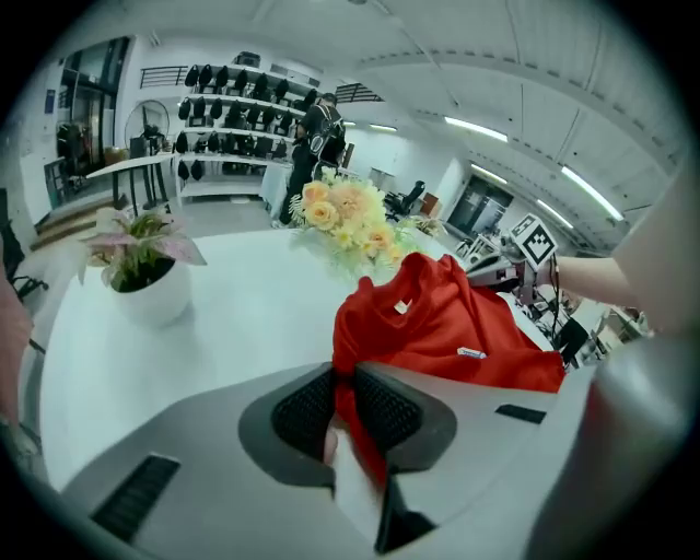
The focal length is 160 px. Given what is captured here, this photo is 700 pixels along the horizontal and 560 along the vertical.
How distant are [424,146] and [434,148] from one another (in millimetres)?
330

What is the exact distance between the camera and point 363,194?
24.6cm

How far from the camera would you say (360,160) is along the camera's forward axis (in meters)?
5.43

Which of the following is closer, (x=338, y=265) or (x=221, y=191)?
(x=338, y=265)

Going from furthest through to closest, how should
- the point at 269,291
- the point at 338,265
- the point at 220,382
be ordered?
the point at 338,265 > the point at 269,291 > the point at 220,382

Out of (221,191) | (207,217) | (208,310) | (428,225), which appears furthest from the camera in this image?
(221,191)

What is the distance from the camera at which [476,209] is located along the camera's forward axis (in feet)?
17.03

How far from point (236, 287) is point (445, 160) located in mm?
5801

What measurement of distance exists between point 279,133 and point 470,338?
9.715 feet

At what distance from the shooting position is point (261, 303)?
5.34 inches

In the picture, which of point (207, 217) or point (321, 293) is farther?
point (207, 217)

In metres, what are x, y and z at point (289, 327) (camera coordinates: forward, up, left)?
(0.129, -0.040, 0.048)

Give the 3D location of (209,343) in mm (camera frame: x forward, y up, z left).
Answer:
(93, -46, 99)

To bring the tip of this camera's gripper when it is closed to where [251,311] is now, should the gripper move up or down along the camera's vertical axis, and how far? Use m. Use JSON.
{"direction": "up", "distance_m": 0.027}

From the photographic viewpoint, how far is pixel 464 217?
5.62 metres

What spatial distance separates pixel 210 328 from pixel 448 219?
25.923 ft

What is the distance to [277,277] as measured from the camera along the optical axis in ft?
0.54

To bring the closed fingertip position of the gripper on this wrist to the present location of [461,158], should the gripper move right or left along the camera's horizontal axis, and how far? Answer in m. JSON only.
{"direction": "right", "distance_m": 3.454}

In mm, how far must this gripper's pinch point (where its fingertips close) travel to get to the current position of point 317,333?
42

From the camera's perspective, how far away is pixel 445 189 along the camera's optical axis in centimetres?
448.1

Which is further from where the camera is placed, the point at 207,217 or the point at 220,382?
the point at 207,217

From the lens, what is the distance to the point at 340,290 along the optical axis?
0.602ft

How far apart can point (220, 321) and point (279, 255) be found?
0.11m

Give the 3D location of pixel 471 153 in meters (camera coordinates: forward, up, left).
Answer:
(3.504, 3.808, -3.768)

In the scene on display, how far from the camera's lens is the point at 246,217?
73.36 inches

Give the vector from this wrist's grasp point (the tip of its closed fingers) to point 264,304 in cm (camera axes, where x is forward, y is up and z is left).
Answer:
(2.6, 3.1, 8.1)

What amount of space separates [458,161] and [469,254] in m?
3.18
